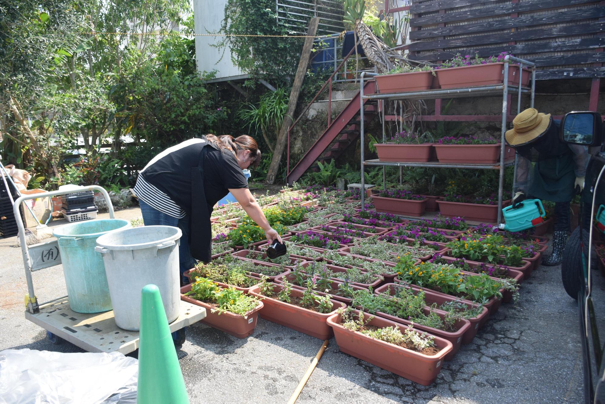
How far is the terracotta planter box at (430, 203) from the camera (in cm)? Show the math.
Opposite edges: (422, 196), (440, 196)
Physical span ~ 29.3 cm
Span in the image = 440 - 422 = 18 px
Focal length ~ 420 px
Distance = focal length * physical span / span in the image = 420 * 29.3 / 18 = 683.7 cm
